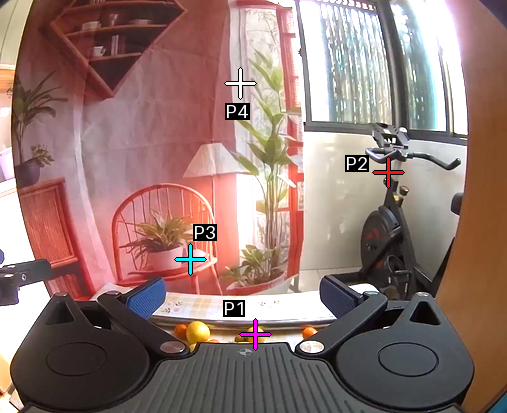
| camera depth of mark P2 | 140.7 centimeters. |
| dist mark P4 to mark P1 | 88.6 centimeters. |
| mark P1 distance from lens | 48.6 centimeters. |
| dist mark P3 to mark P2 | 140.5 centimeters. |
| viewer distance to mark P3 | 94.0 centimeters. |
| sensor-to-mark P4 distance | 84.5 centimeters. |
